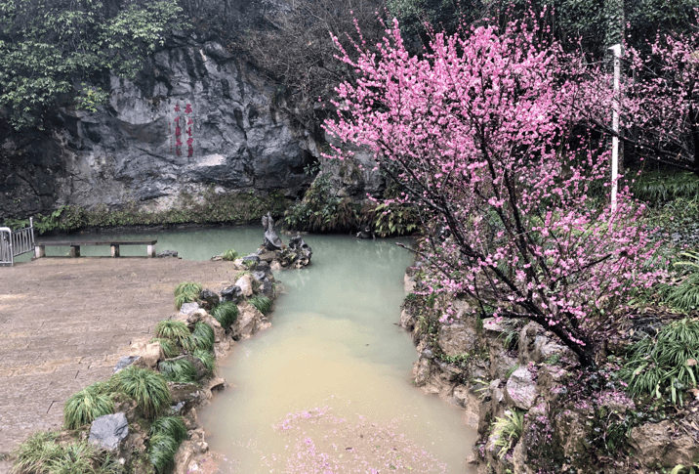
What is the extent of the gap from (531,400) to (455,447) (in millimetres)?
1136

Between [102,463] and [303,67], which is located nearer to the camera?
[102,463]

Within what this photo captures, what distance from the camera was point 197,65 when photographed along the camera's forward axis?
1650 cm

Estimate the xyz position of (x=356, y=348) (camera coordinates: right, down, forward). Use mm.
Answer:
(109, 1651, 6766)

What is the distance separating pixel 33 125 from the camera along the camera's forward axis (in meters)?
15.3

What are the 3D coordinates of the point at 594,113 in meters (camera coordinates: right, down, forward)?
(2.89, -1.46, 5.40)

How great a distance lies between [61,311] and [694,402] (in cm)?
740

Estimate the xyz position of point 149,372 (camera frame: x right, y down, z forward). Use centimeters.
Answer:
(-199, 136, 455)

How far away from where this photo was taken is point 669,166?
1000 centimetres

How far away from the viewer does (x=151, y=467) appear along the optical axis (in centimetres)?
381

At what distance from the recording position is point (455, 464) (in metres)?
4.25

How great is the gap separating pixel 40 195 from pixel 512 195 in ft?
59.4

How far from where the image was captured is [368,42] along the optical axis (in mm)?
14352

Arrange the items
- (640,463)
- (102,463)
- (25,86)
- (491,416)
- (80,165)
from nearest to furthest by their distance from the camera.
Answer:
(640,463)
(102,463)
(491,416)
(25,86)
(80,165)

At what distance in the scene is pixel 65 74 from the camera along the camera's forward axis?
14.8 metres

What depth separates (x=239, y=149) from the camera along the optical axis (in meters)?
17.5

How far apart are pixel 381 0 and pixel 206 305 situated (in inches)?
456

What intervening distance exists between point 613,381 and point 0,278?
9731 mm

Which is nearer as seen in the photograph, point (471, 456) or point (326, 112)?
point (471, 456)

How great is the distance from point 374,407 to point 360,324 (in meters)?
2.59

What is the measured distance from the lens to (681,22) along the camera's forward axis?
9.56 meters

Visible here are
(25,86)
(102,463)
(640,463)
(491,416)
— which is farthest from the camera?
(25,86)

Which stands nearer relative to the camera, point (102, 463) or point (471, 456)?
point (102, 463)
